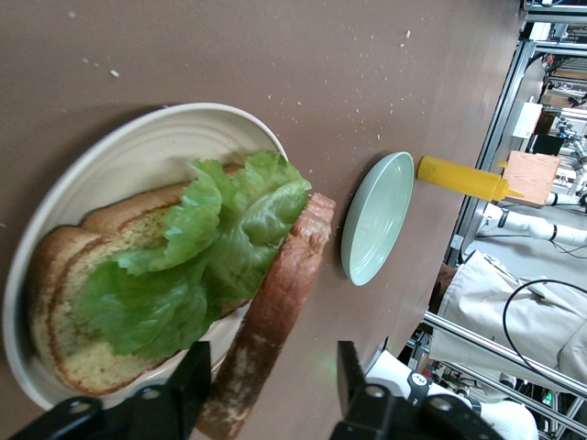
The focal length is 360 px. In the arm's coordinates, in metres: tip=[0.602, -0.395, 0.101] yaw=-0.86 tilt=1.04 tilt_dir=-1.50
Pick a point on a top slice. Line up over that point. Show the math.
Top slice: pixel (274, 312)
Going straight down, the gripper lands at: (179, 296)
Gap right in the picture ≈ 0.005 m
Gap up in the picture ≈ 0.026 m, ignoring height (the point only appears below the landing spot because of the viewpoint)
Picture right, in the arm's axes = (cos(yaw), sin(yaw)) = (cos(-0.86), sin(-0.86)) = (0.652, -0.758)
Picture up, in the arm's axes = (-sin(yaw), cos(yaw)) = (0.758, 0.652)
Move = gap right × picture right + gap up × picture up = 0.005 × (0.652, -0.758) + 0.026 × (0.758, 0.652) = (0.023, 0.013) m
New position = tip + move = (0.602, -0.395) + (0.023, 0.013) = (0.625, -0.382) m
Length of the move = √(0.023² + 0.013²) = 0.026 m
Lined up to begin with (within 0.02 m)? 0.026 ≥ 0.02, so no
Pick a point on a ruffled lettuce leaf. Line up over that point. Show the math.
Ruffled lettuce leaf: pixel (197, 257)
Going straight down, the gripper lands at: (179, 296)
Gap right in the picture ≈ 0.018 m
Gap up in the picture ≈ 0.013 m
Picture right, in the arm's axes = (cos(yaw), sin(yaw)) = (cos(-0.86), sin(-0.86)) = (0.652, -0.758)
Picture up, in the arm's axes = (-sin(yaw), cos(yaw)) = (0.758, 0.652)
Move = gap right × picture right + gap up × picture up = 0.018 × (0.652, -0.758) + 0.013 × (0.758, 0.652) = (0.022, -0.005) m
New position = tip + move = (0.602, -0.395) + (0.022, -0.005) = (0.624, -0.400) m
Length of the move = √(0.022² + (-0.005)²) = 0.023 m
Lined up to begin with (within 0.02 m)? 0.023 ≥ 0.02, so no
